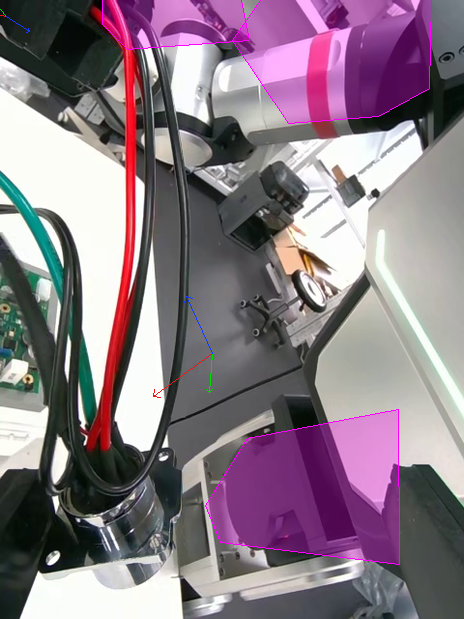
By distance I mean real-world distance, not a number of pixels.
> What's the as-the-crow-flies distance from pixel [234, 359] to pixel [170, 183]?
1.40 m
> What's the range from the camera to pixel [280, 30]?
2.70 m
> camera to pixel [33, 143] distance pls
0.77 m
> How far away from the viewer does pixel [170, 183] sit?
2.74 m
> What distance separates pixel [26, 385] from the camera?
0.34 m
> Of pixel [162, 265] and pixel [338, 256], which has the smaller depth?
Pixel [162, 265]
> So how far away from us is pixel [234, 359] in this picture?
2.17 m
